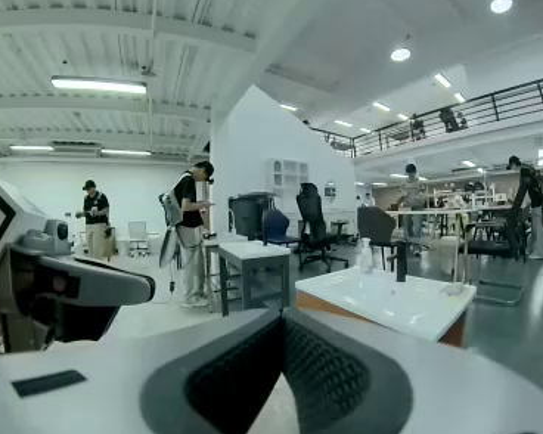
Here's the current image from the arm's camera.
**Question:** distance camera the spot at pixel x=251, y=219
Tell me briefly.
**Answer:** That's 3.09 meters.

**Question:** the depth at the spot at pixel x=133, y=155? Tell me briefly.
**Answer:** Roughly 4.93 meters from the viewpoint.

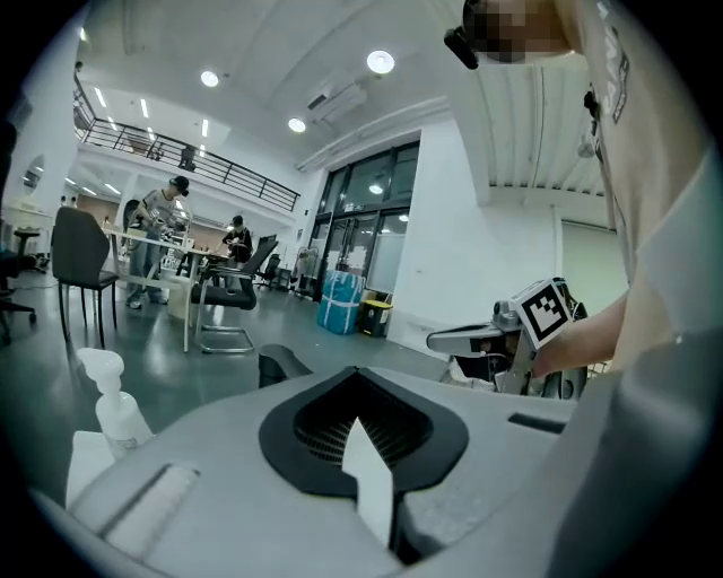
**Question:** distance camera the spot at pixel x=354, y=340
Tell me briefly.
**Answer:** That's 2.33 meters.

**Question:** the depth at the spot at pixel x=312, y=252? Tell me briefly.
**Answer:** Roughly 4.94 meters from the viewpoint.

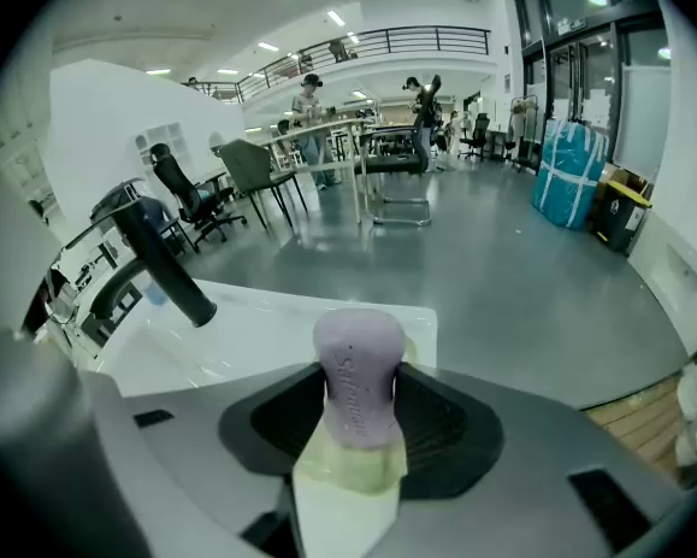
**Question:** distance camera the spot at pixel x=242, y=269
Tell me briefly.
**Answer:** That's 1.26 meters.

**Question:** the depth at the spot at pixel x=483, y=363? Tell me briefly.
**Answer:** Roughly 0.53 meters from the viewpoint.

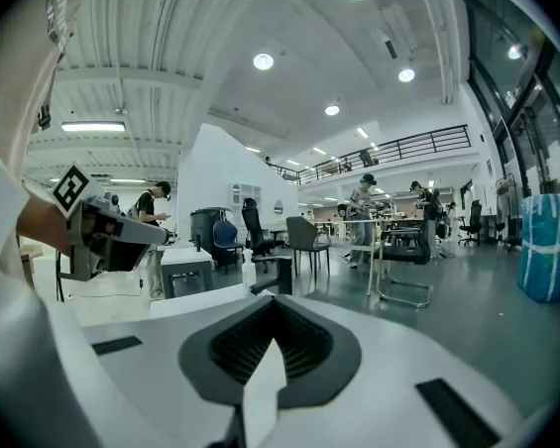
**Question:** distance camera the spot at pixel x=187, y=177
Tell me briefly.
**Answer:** That's 2.69 meters.

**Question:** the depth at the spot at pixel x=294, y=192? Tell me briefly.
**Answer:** Roughly 5.88 meters from the viewpoint.

